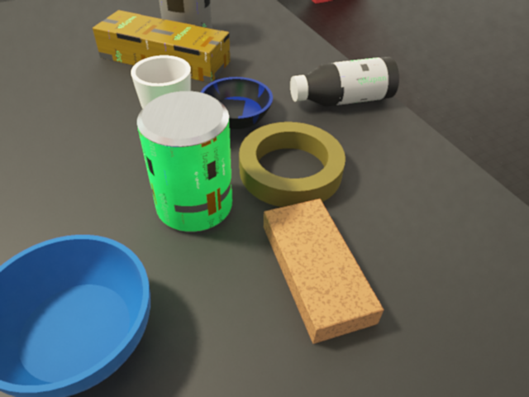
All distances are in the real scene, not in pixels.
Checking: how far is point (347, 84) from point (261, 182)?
0.188 meters

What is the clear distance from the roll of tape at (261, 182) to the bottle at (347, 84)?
0.052 meters

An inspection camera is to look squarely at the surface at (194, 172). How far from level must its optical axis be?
0 deg

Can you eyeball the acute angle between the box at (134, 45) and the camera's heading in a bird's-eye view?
71 deg

